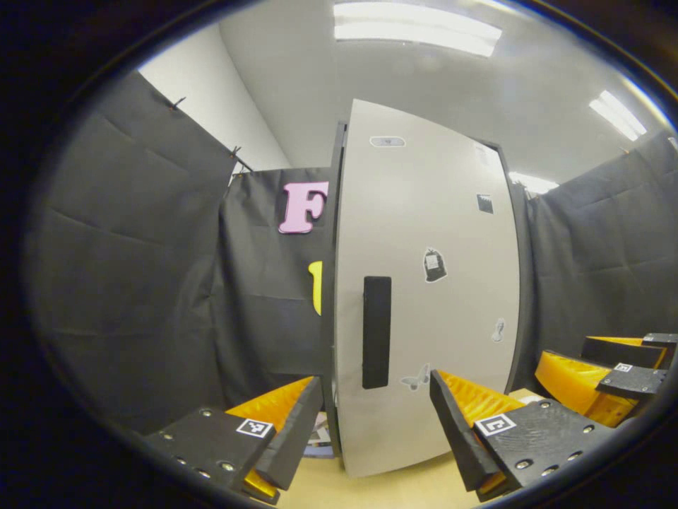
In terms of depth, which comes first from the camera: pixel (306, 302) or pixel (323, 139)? Pixel (306, 302).
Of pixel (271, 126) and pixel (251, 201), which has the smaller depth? Pixel (251, 201).
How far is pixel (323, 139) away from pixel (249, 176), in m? 1.71 metres.
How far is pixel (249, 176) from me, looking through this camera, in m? 1.35 metres.
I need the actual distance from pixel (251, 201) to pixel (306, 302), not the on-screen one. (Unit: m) 0.76 metres.
